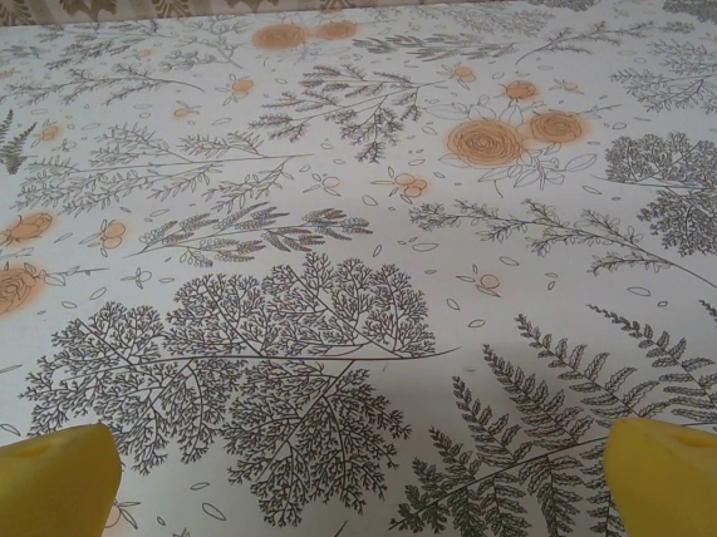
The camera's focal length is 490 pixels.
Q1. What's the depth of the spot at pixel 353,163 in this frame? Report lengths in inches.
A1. I'd estimate 10.0 in.

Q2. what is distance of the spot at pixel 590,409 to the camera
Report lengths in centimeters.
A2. That's 16.7 cm.

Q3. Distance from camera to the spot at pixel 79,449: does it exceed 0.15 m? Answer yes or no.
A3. no

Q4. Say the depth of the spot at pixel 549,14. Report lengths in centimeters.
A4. The spot at pixel 549,14 sits about 34.7 cm away.

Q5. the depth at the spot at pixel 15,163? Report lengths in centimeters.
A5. 27.1 cm.

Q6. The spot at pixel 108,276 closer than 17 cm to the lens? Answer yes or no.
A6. no

